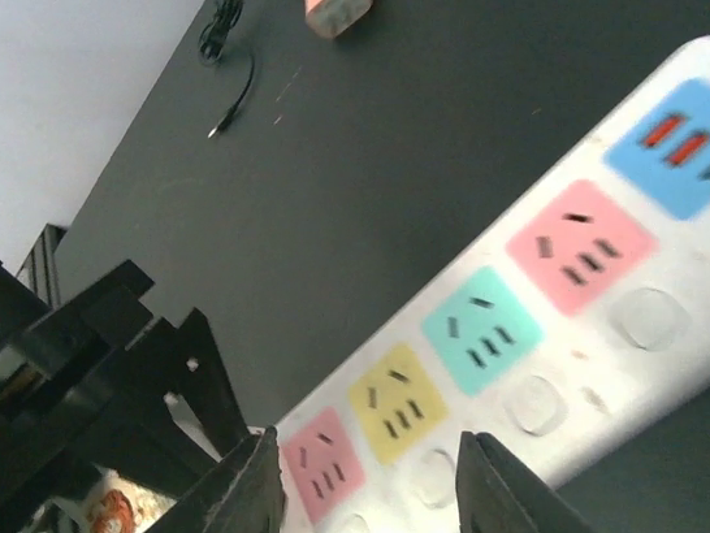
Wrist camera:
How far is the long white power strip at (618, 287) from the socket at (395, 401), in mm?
87mm
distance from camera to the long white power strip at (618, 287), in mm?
147mm
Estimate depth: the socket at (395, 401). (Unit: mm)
191mm
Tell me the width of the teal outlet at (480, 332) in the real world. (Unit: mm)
34mm
